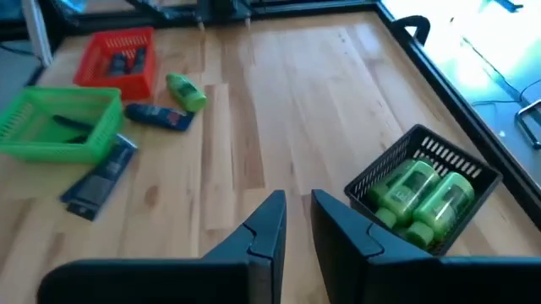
Query: From the camera's point of view, which is nearer: the black tray at 423,190 or the spot at pixel 223,19? Format: JSON
Result: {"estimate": "black tray at 423,190"}
Query: How far are the black tray at 423,190 and the loose bright green bottle at 187,90 from each other (millimeters)? No need to be exact. Format: JSON
Result: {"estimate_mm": 377}
Query: What's the depth of the loose bright green bottle at 187,90 in this frame (millimeters)? No need to be exact. Format: JSON
Result: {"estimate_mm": 455}
Query: Now determine: the spot at pixel 287,80 or the spot at pixel 10,206, which is farther from the camera? Format: JSON
Result: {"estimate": "spot at pixel 287,80"}
Query: How far would I have to move to get from the spot at pixel 149,48 to the spot at pixel 10,206 in a straight line (millimeters)? No need to be exact. Format: JSON
Result: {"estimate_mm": 318}
Query: Estimate how far from the lens the spot at pixel 243,137 is. Use millimeters. No need to be exact. Format: JSON
Result: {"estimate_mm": 424}
Query: please estimate depth for the spot at pixel 193,87
Use millimeters. No need to be exact. Format: JSON
Result: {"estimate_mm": 462}
